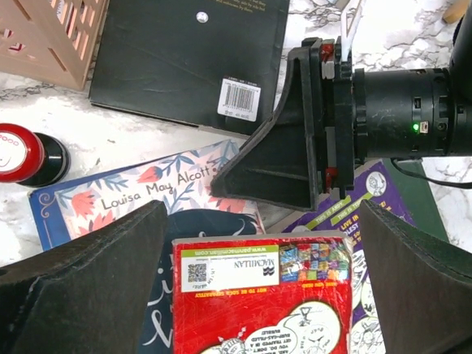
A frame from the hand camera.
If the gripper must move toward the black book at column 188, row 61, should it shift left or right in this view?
left
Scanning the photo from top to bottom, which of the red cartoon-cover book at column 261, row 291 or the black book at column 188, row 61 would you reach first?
the black book
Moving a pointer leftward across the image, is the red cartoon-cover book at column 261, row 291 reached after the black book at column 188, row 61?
no
